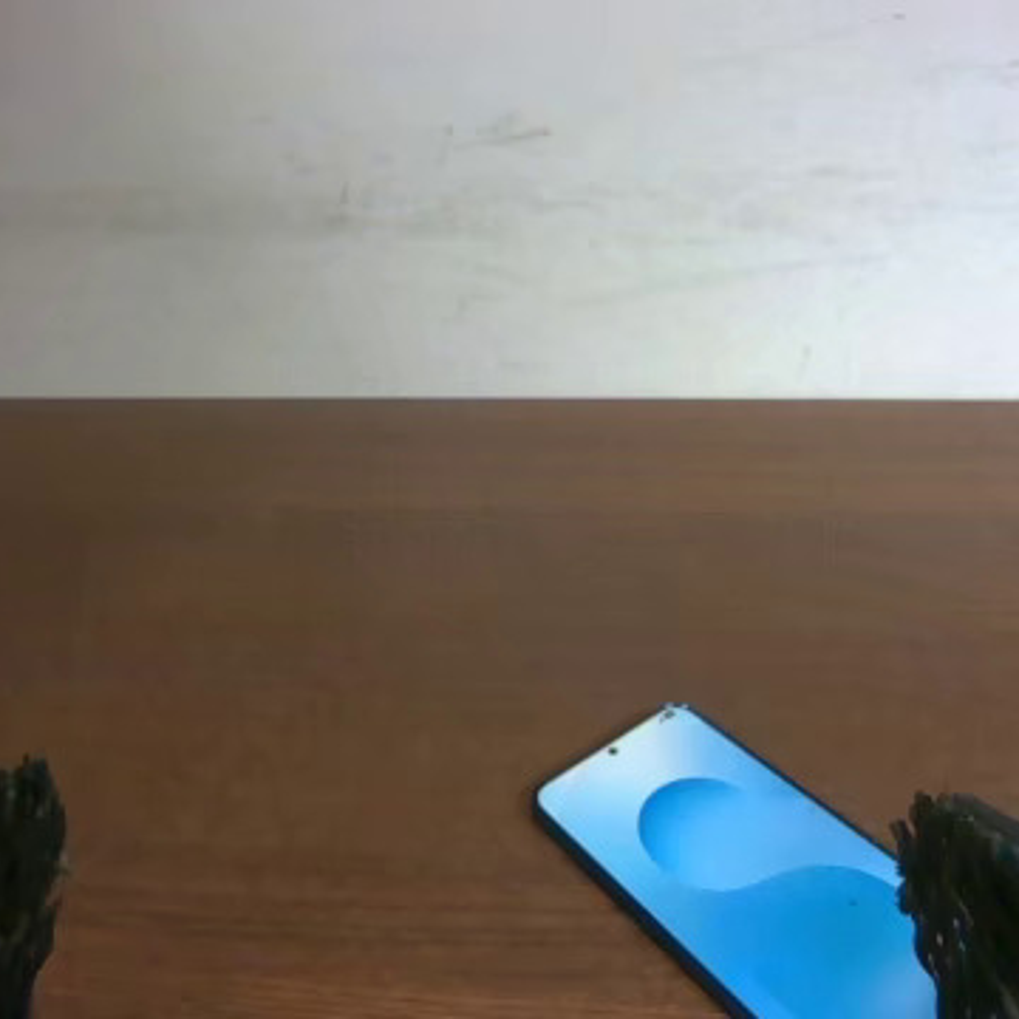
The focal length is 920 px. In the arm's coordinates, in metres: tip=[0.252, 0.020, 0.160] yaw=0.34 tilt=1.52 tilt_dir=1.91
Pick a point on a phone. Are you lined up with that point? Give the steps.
Phone: pixel (745, 876)
Where the gripper would land, going straight down: below the image
Error right in the image ≈ 0.069 m
Error up in the image ≈ 0.129 m
Image right, in the arm's axes = (cos(yaw), sin(yaw)) = (cos(0.34), sin(0.34)) = (0.943, 0.333)
Image up, in the arm's axes = (-sin(yaw), cos(yaw)) = (-0.333, 0.943)
Move = error right × image right + error up × image up = 0.069 × (0.943, 0.333) + 0.129 × (-0.333, 0.943) = (0.022, 0.145) m
Goal = tip + move = (0.252, 0.020) + (0.022, 0.145) = (0.274, 0.165) m
Length of the move = √(0.022² + 0.145²) = 0.147 m
Lined up (within 0.02 m)? 0.147 ≥ 0.02, so no
